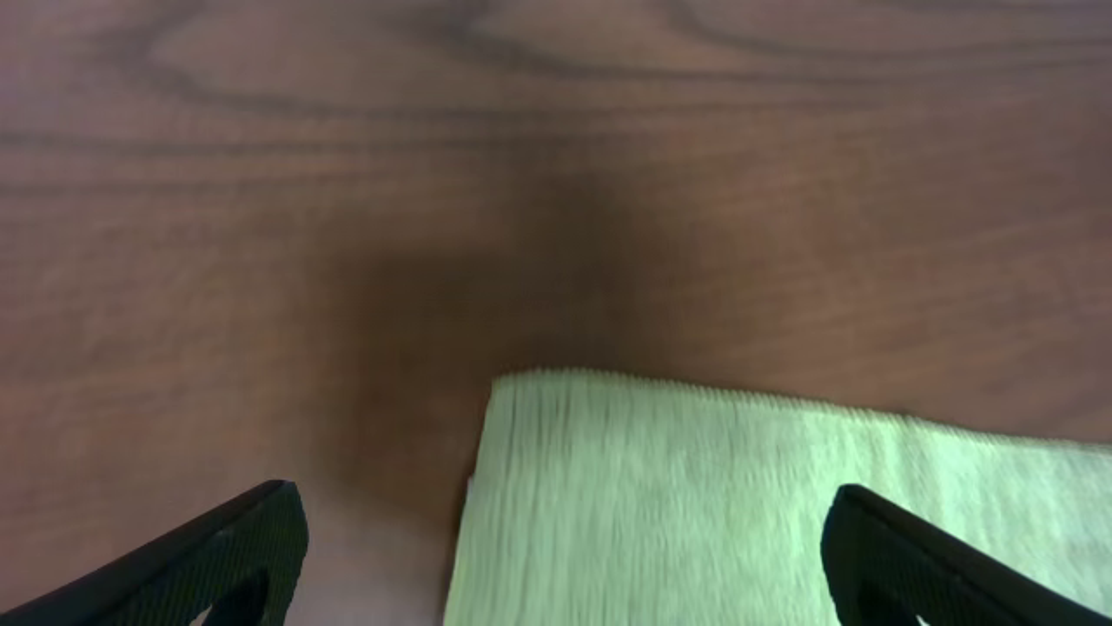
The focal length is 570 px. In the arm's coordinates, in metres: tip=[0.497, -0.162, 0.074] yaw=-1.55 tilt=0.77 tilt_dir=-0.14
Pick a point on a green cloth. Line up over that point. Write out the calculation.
Green cloth: at (654, 486)
Going straight down, the gripper lands at: (515, 502)
Error right in the image ≈ 0.044 m
Error up in the image ≈ 0.005 m
Image right, in the arm's axes = (cos(yaw), sin(yaw)) = (cos(-1.55), sin(-1.55)) = (0.021, -1.000)
Image up, in the arm's axes = (-sin(yaw), cos(yaw)) = (1.000, 0.021)
Move = error right × image right + error up × image up = 0.044 × (0.021, -1.000) + 0.005 × (1.000, 0.021) = (0.006, -0.044) m
Goal = tip + move = (0.497, -0.162) + (0.006, -0.044) = (0.503, -0.206) m
Distance to move = √(0.006² + (-0.044)²) = 0.044 m
Lined up before moving (within 0.02 m)? 0.044 ≥ 0.02, so no
